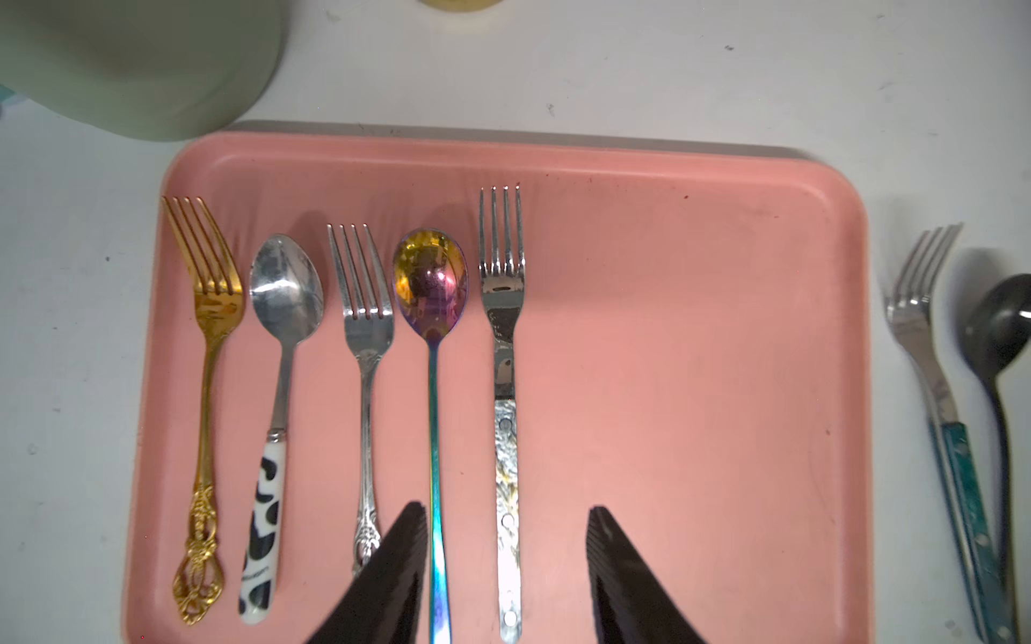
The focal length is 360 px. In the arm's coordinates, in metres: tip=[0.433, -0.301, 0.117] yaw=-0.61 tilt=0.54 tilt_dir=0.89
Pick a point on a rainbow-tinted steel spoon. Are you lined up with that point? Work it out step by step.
Rainbow-tinted steel spoon: at (433, 278)
Spot straight below the gripper: (502, 428)
Offset right in the image ~ -0.036 m
Offset up in the image ~ 0.074 m
Image right, in the arm's axes = (cos(yaw), sin(yaw)) = (cos(-0.61), sin(-0.61)) = (0.820, -0.573)
Image up, in the arm's axes = (-sin(yaw), cos(yaw)) = (0.573, 0.820)
Move = offset right * image right + offset up * image up = -0.036 * (0.820, -0.573) + 0.074 * (0.573, 0.820) = (0.013, 0.081) m
Goal = tip + move = (0.433, -0.301) + (0.013, 0.081) = (0.446, -0.220) m
Distance to move = sqrt(0.013**2 + 0.081**2) = 0.082 m
Lined up (within 0.02 m)? 0.082 >= 0.02, so no
